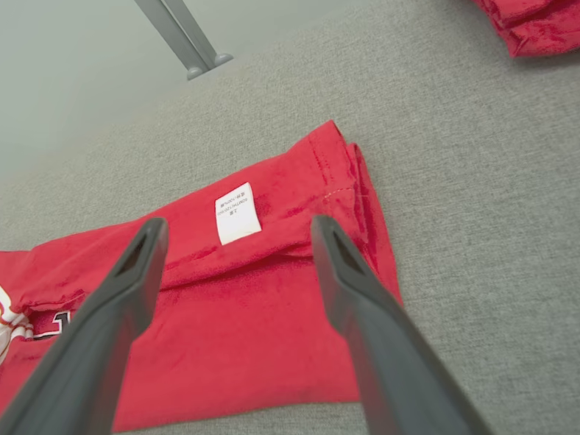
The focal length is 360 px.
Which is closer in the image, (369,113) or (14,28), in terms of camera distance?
(369,113)

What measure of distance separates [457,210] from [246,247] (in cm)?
11.2

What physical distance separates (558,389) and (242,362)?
0.136 m

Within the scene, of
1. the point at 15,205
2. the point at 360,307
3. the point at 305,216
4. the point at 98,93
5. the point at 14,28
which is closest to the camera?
the point at 360,307

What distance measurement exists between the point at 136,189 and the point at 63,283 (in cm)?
10.5

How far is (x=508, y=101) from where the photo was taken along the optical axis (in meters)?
0.226

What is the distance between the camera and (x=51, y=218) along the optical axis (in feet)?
1.211

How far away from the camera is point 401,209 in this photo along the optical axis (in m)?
0.215

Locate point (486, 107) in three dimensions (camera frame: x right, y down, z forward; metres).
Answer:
(0.114, -0.064, 0.229)

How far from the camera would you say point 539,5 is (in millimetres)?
210

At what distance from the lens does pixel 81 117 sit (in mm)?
822

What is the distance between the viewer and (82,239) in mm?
290

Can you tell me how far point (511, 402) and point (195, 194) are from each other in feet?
0.663

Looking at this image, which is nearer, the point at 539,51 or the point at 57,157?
the point at 539,51

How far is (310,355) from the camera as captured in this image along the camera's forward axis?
0.189m

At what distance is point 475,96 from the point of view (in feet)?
0.774

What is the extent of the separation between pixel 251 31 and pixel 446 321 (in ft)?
2.170

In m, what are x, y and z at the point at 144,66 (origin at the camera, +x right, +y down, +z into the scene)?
(-0.309, -0.325, 0.727)

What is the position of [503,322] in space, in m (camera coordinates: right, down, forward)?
(0.090, 0.044, 0.173)

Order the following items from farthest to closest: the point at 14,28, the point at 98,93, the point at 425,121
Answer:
the point at 98,93
the point at 14,28
the point at 425,121

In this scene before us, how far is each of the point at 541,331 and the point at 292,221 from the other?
116mm

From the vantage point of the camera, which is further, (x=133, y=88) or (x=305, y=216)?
(x=133, y=88)

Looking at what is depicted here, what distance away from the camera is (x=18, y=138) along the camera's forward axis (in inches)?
33.77
